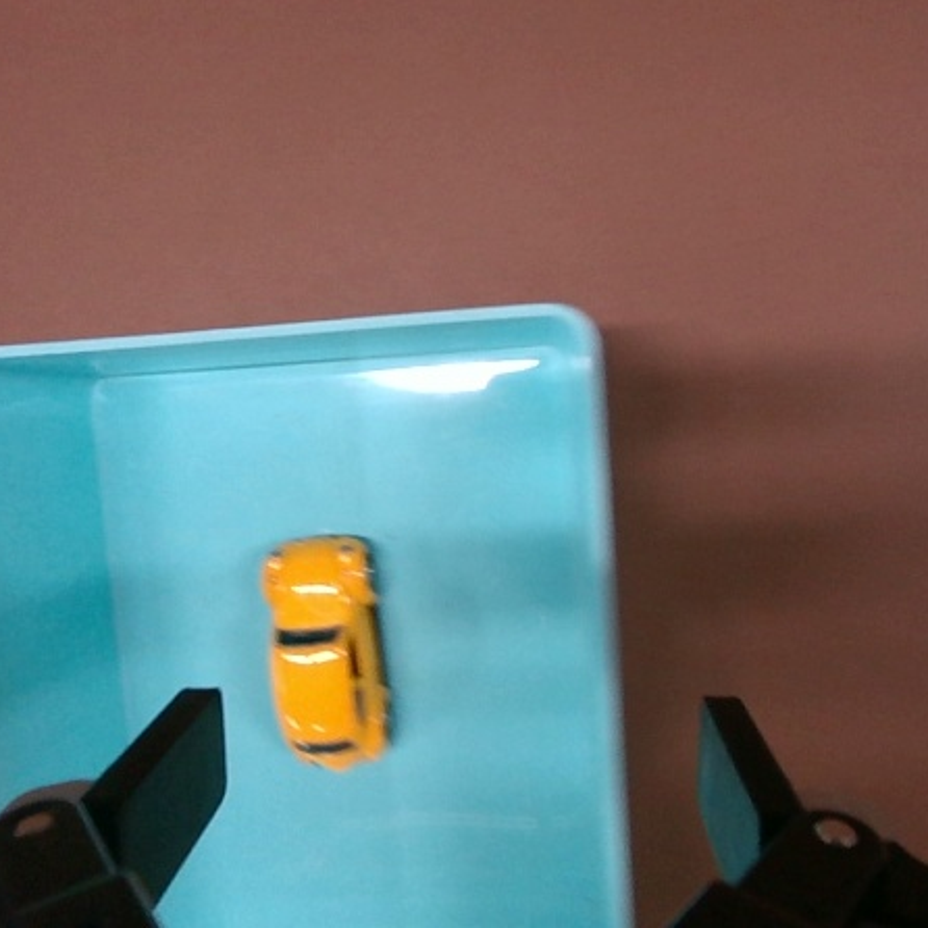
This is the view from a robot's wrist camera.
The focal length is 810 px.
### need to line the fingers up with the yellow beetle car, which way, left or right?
Left

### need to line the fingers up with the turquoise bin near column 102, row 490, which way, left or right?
Left

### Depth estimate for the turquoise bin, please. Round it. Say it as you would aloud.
Thirty-eight centimetres

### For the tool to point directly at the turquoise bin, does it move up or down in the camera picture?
Up

